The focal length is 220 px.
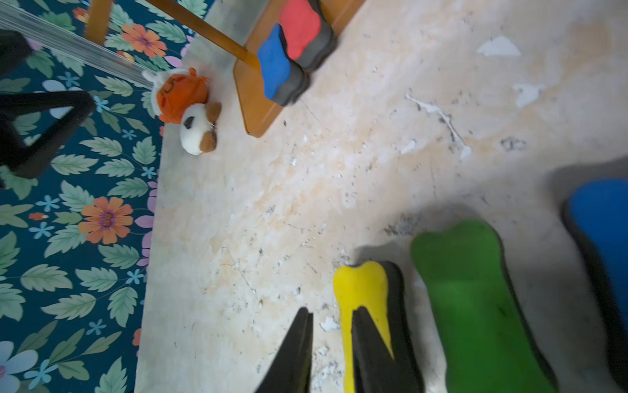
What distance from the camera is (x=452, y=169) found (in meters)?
0.118

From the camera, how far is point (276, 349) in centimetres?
19.5

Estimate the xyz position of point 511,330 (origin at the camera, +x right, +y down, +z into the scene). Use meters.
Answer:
(0.072, 0.046, 0.078)

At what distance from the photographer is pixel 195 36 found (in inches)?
20.59

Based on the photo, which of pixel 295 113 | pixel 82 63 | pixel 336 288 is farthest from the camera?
pixel 82 63

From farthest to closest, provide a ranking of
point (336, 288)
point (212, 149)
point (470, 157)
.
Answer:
point (212, 149) > point (336, 288) > point (470, 157)

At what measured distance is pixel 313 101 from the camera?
0.205 m

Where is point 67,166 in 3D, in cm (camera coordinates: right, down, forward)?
(-56.2, -6.5, 53.7)

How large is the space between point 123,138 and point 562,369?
83.8cm

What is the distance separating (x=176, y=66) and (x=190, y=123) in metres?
0.449

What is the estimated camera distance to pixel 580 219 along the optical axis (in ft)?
0.232

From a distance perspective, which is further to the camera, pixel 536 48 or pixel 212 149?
pixel 212 149

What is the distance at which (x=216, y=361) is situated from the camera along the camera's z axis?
26.0 centimetres

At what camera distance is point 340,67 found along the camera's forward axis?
187 mm

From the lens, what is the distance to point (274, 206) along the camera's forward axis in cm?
22.4

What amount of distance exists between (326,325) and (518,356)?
0.366 ft

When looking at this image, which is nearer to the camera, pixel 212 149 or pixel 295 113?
pixel 295 113

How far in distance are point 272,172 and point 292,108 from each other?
0.210 feet

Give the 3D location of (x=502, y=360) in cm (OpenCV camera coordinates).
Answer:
(6.8, 5.5, 7.7)

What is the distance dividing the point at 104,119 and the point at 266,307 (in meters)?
0.693

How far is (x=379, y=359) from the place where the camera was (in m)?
0.066

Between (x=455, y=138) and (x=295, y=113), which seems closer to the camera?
(x=455, y=138)

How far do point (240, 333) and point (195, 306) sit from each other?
0.118m
